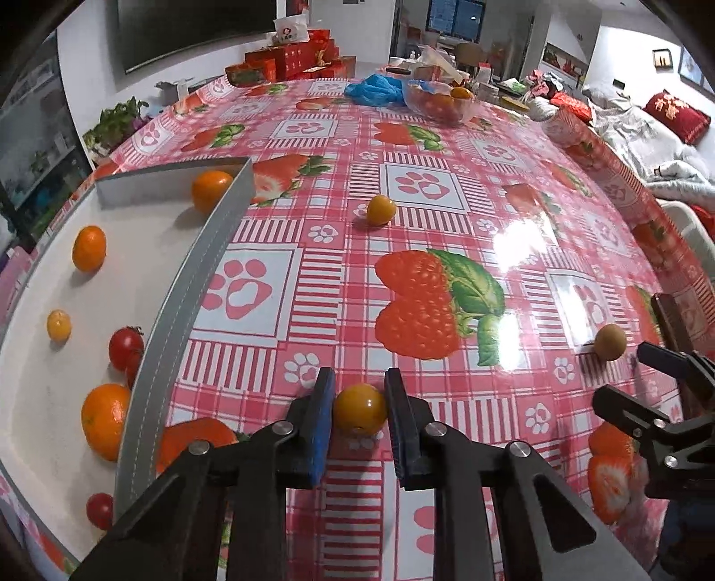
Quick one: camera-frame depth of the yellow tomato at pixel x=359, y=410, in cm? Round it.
Somewhere near 10 centimeters.

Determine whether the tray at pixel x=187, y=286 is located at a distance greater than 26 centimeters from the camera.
No

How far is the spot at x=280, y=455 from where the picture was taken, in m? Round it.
It's 0.07 meters away.

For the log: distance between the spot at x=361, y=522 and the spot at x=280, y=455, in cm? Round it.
Around 6 centimeters.

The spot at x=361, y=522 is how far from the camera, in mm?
94 millimeters, roughly.

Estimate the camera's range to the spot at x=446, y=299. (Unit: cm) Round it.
Depth: 16 centimeters.

